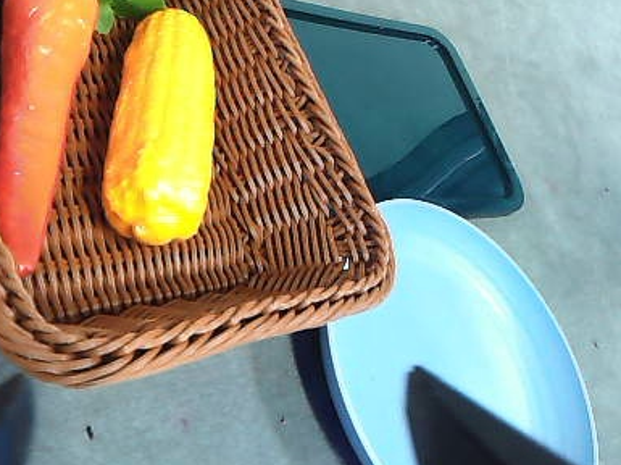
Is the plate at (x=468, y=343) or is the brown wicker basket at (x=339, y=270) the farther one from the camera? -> It's the plate.
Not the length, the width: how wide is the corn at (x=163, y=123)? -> 0.045 m or so.
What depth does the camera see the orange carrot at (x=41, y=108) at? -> I'd estimate 0.295 m.
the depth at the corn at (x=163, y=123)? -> 0.306 m or so.
